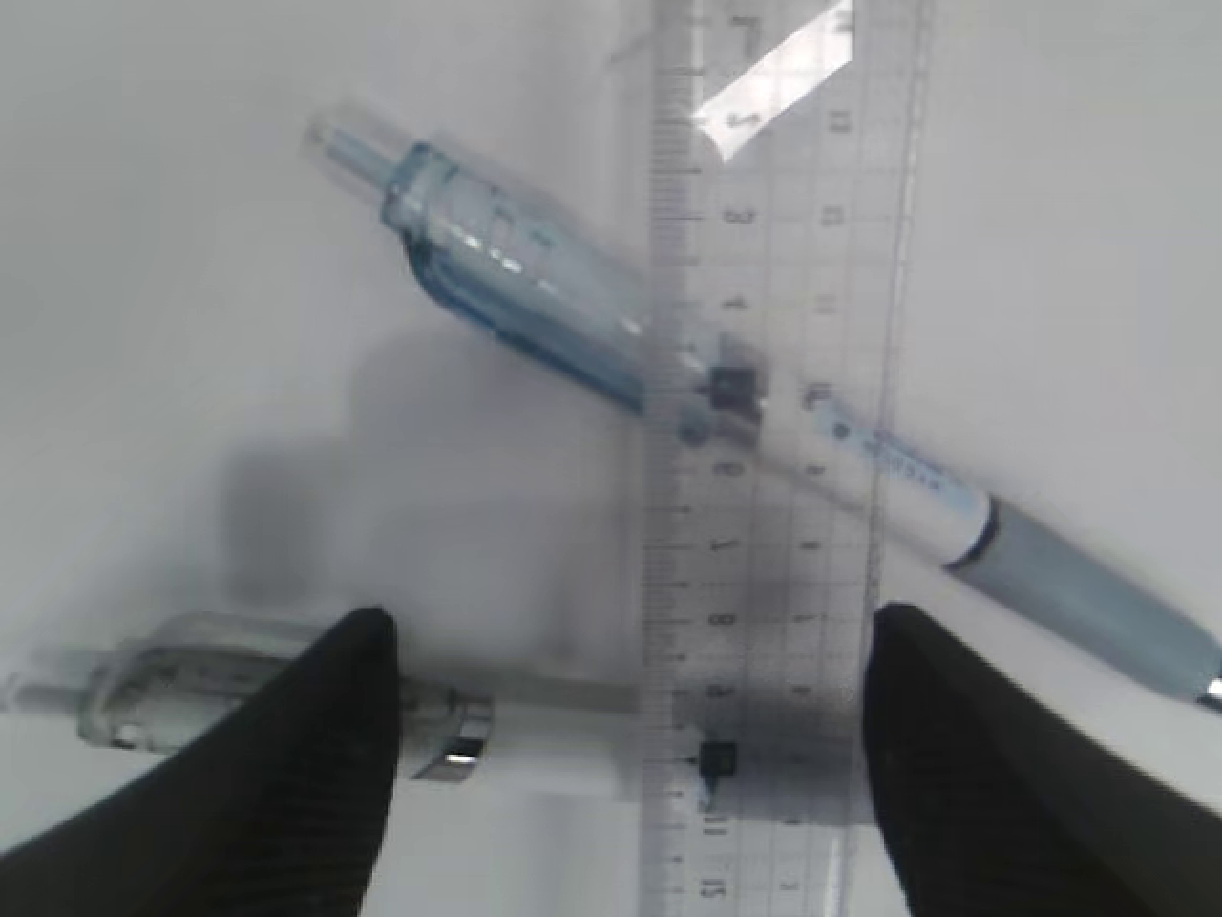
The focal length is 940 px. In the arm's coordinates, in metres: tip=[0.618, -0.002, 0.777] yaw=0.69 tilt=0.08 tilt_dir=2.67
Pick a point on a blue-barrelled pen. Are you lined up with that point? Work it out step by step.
Blue-barrelled pen: at (764, 430)
Where the gripper would land: (631, 634)
Error right in the picture ≈ 0.016 m
Error up in the picture ≈ 0.032 m
Picture right, in the arm's axes = (cos(yaw), sin(yaw)) = (cos(0.69), sin(0.69)) = (0.771, 0.637)
Picture up, in the arm's axes = (-sin(yaw), cos(yaw)) = (-0.637, 0.771)
Move = error right * picture right + error up * picture up = 0.016 * (0.771, 0.637) + 0.032 * (-0.637, 0.771) = (-0.008, 0.035) m
Goal = tip + move = (0.618, -0.002) + (-0.008, 0.035) = (0.610, 0.033) m
Length of the move = sqrt((-0.008)^2 + 0.035^2) = 0.036 m
Lined up (within 0.02 m)? 0.036 >= 0.02, so no
